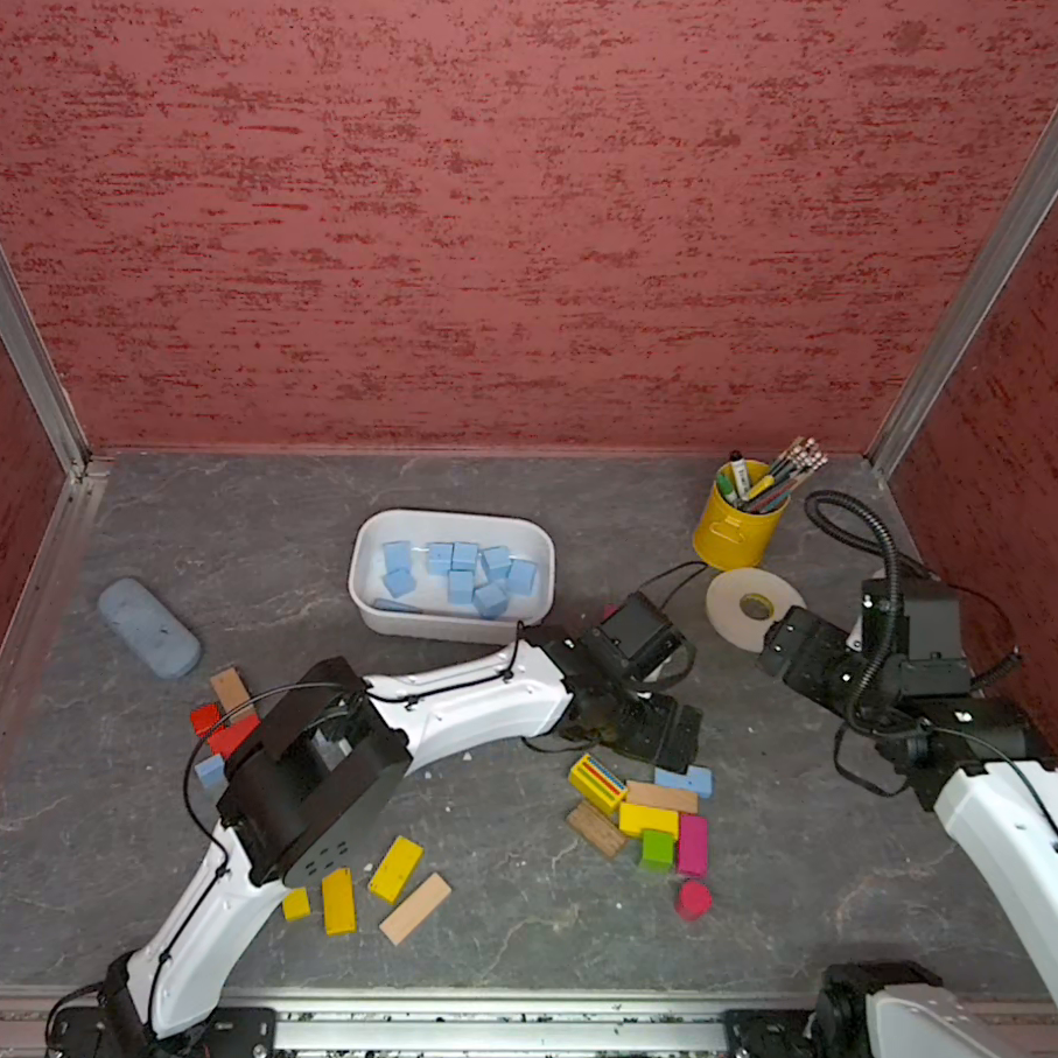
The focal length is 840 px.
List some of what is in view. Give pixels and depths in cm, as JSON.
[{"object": "green cube block", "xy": [657, 846], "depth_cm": 85.1}, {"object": "long tan wooden block", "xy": [420, 906], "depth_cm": 82.9}, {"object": "magenta cylinder block", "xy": [693, 901], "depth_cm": 82.8}, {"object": "yellow long block", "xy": [392, 878], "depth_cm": 84.4}, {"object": "yellow pen holder can", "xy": [738, 522], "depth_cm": 103.1}, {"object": "yellow block right cluster", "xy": [631, 819], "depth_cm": 88.6}]
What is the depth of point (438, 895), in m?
0.834
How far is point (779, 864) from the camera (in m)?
0.874
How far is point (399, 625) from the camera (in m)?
1.011
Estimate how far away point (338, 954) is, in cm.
81.2
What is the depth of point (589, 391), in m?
1.166
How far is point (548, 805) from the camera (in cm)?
90.8
